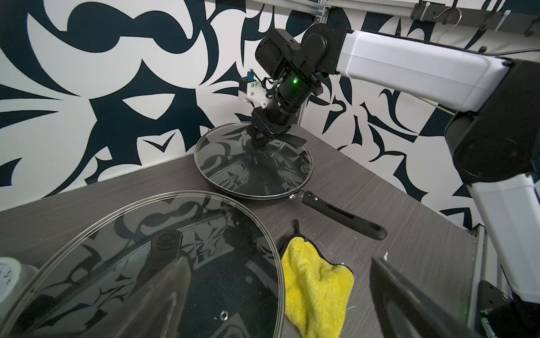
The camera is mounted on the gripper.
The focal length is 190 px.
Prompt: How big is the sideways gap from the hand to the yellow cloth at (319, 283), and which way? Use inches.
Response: Right 3.0 inches.

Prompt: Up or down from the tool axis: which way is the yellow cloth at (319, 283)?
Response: Down.

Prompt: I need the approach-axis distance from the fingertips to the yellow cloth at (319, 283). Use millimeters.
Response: 137 millimeters.

